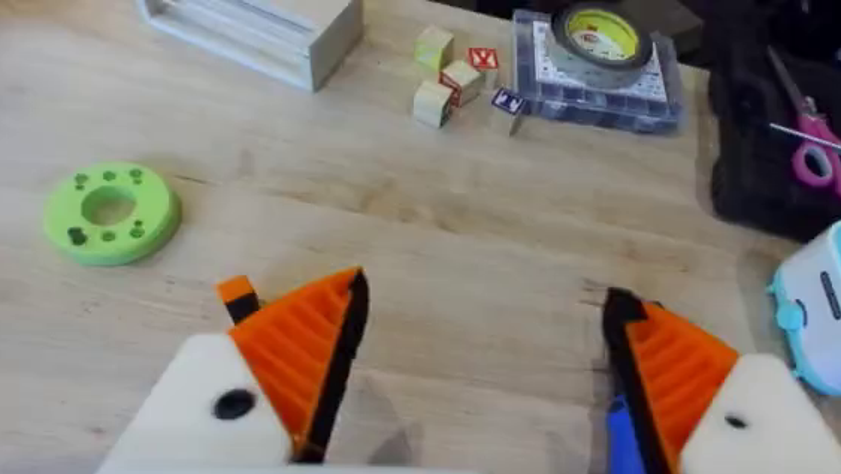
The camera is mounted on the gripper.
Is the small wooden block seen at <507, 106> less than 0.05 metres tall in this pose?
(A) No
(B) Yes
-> (B)
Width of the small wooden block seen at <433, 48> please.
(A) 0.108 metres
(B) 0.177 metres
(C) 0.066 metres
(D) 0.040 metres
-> (D)
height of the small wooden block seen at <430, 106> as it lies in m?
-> 0.032 metres
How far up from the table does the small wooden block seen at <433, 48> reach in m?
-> 0.030 metres
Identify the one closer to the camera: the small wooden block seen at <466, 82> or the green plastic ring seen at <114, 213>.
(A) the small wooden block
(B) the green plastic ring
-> (B)
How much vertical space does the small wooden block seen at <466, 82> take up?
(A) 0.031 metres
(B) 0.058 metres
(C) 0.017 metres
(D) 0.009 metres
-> (A)
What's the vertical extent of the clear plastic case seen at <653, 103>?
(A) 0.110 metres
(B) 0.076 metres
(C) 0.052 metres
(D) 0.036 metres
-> (D)
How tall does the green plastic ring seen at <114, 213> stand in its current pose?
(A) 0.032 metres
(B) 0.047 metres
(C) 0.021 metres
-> (C)
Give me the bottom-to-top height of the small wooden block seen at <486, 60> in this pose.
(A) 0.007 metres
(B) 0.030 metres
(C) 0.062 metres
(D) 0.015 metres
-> (B)
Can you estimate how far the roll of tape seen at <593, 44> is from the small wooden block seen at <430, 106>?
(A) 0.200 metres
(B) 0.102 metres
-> (A)
